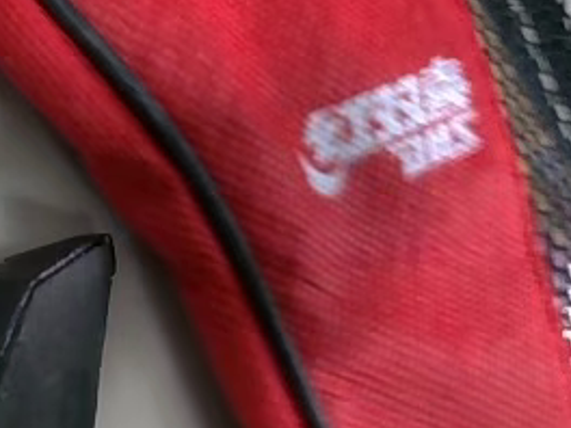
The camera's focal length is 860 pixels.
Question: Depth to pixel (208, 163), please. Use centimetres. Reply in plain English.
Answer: Looks like 10.2 centimeters.

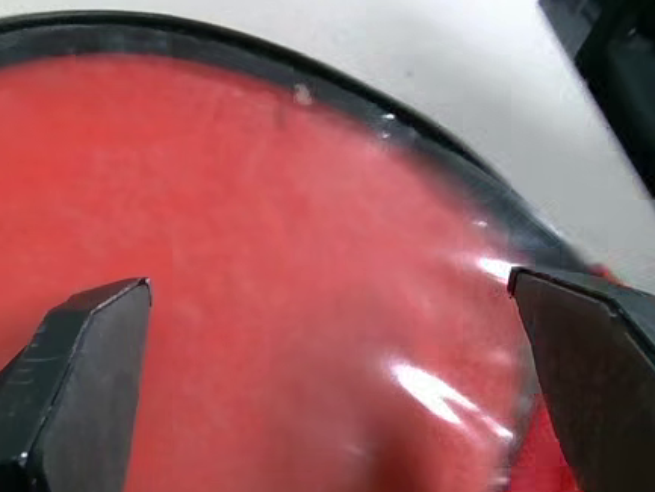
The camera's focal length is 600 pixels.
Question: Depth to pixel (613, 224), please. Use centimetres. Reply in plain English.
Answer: Looks like 24.5 centimeters.

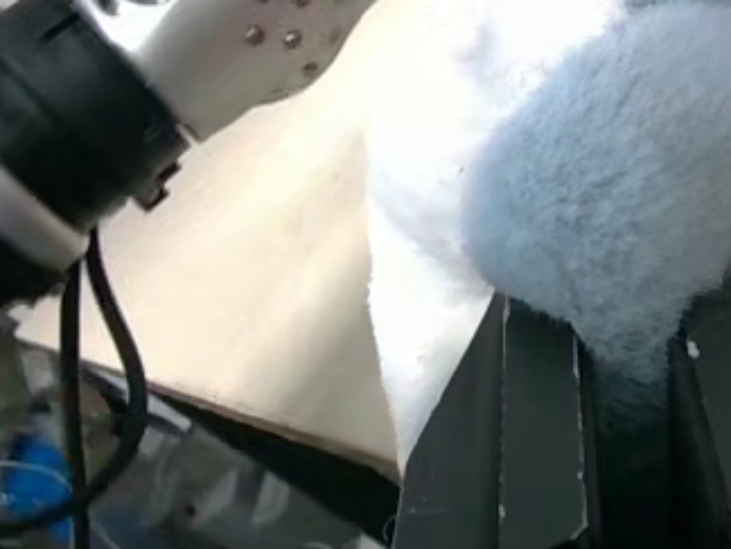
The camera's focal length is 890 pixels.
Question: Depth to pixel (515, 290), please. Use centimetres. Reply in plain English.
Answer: Looks like 7.9 centimeters.

